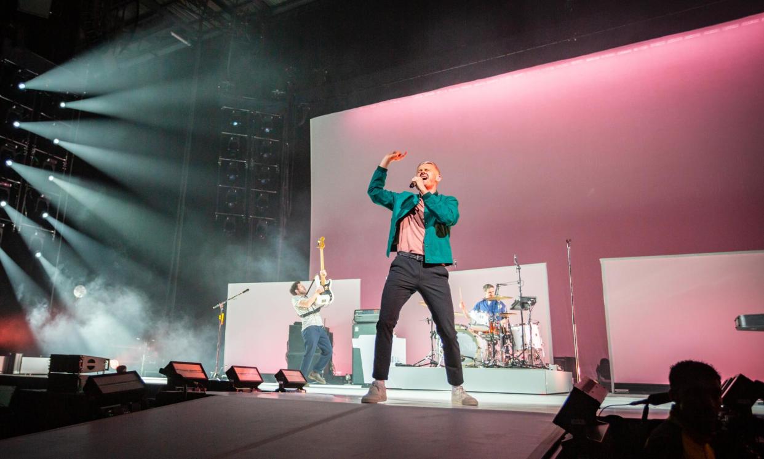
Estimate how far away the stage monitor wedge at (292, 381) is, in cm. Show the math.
Opposite edges: (276, 380), (306, 380)
True size parallel to the image plane ≈ 26.2 cm
Size in the image = 306 - 276 = 30 px
Focal length ≈ 540 px
Distance = focal length · true size / size in the image = 540 · 26.2 / 30 = 471.6 cm
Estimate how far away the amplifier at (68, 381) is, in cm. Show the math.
Opposite edges: (47, 382), (85, 383)
True size parallel to the image plane ≈ 32.6 cm
Size in the image = √((85 - 47)² + (383 - 382)²) = 38 px
Distance = focal length · true size / size in the image = 540 · 32.6 / 38 = 463.3 cm
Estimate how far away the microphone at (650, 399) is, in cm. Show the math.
Opposite edges: (629, 404), (670, 397)
True size parallel to the image plane ≈ 17.6 cm
Size in the image = √((670 - 629)² + (404 - 397)²) = 42 px
Distance = focal length · true size / size in the image = 540 · 17.6 / 42 = 226.3 cm
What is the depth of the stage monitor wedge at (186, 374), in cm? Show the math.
Opposite edges: (159, 373), (207, 375)
True size parallel to the image plane ≈ 35.8 cm
Size in the image = √((207 - 159)² + (375 - 373)²) = 48 px
Distance = focal length · true size / size in the image = 540 · 35.8 / 48 = 402.8 cm
